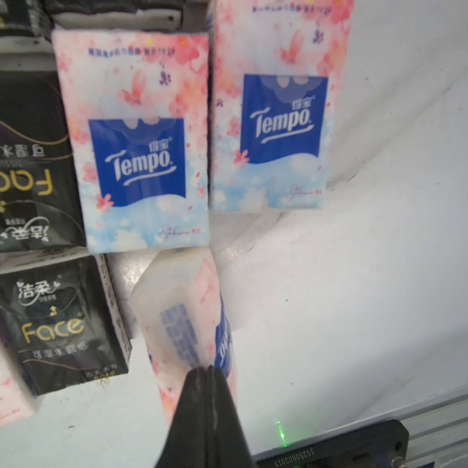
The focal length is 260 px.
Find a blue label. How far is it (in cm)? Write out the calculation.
Pixel: (141, 153)
Endpoints: (96, 163), (184, 160)
Size in pixels = sqrt((184 - 96)**2 + (163 - 160)**2) = 88 px
Actual size ~ 3.2 cm
Distance from the camera = focal length * actual size / size in pixels = 260 * 3.2 / 88 = 9.5 cm
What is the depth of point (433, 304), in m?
0.187
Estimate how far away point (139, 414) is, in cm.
17.1
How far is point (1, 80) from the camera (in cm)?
8.9
